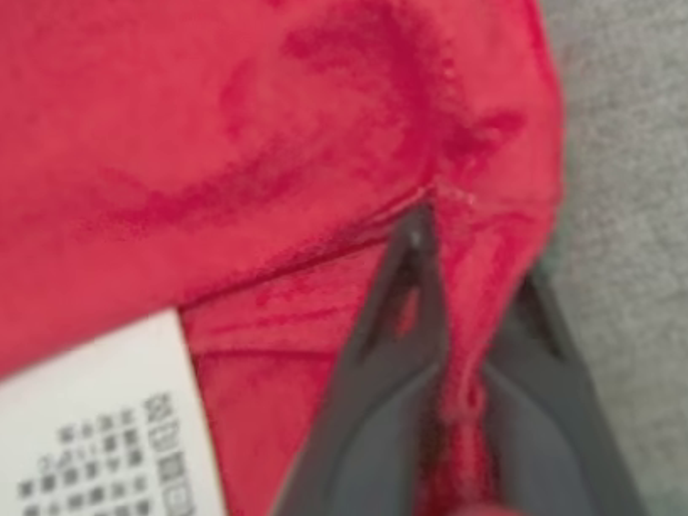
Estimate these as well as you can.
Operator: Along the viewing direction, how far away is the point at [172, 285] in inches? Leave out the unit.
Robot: 3.9
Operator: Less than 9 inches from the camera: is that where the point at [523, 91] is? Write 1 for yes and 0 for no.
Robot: 1
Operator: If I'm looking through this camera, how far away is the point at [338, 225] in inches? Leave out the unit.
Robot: 3.8
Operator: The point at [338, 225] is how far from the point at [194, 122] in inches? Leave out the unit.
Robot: 0.8
